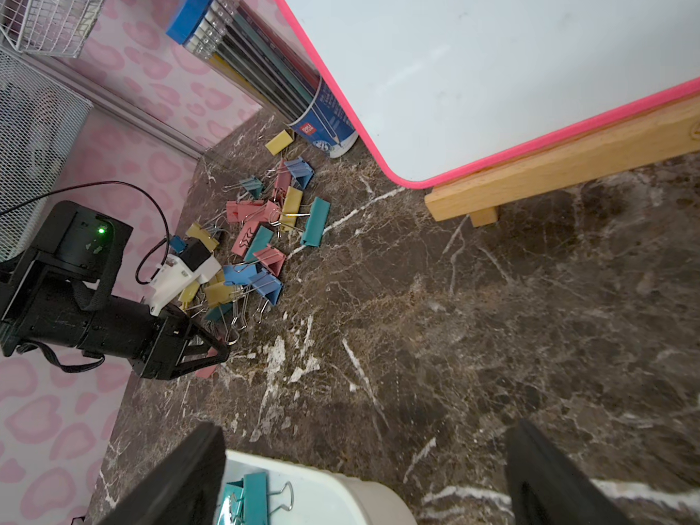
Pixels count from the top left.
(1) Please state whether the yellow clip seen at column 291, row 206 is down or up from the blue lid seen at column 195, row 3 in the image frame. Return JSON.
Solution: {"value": "down"}
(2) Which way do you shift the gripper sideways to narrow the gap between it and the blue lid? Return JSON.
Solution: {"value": "left"}
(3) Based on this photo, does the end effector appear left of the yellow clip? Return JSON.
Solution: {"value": false}
